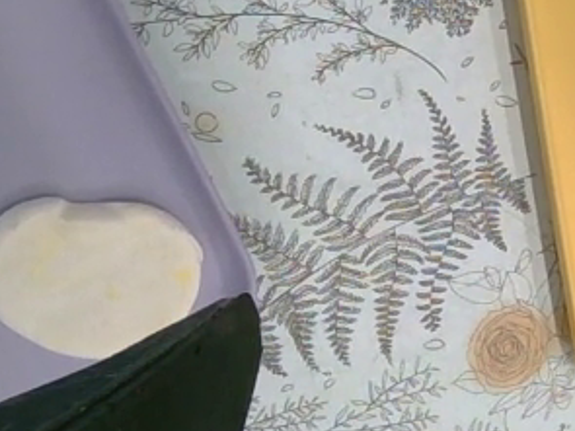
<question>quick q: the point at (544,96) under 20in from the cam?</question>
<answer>Yes</answer>
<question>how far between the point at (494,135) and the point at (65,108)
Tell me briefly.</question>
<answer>roughly 6.2in</answer>
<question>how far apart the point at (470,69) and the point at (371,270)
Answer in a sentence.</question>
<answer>The distance is about 3.5in.</answer>
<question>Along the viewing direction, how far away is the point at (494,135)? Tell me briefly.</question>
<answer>Maybe 13.2in.</answer>
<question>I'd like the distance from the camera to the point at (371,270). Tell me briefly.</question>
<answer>Close to 13.3in.</answer>
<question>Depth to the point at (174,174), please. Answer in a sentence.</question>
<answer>I'd estimate 12.3in.</answer>
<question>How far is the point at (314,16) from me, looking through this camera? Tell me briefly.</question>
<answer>Roughly 12.3in.</answer>
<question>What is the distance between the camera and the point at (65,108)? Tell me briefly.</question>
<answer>Maybe 11.8in.</answer>
